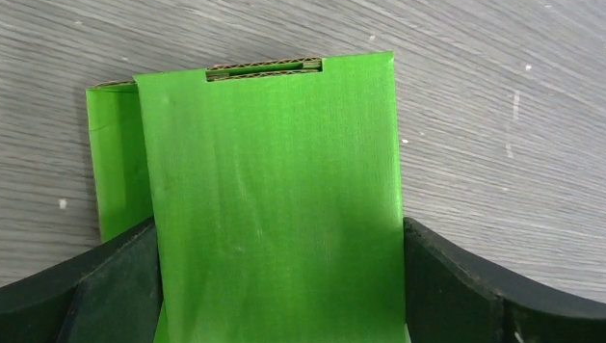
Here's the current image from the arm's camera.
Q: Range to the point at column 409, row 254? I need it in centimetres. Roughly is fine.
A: 13 cm.
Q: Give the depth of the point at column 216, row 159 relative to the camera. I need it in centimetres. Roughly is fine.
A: 12 cm.
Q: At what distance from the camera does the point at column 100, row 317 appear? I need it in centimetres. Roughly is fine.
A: 9 cm.
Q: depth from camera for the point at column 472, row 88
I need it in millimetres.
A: 225 mm.
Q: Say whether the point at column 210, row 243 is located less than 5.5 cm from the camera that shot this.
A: No.
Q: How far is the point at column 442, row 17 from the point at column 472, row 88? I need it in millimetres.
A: 41 mm.
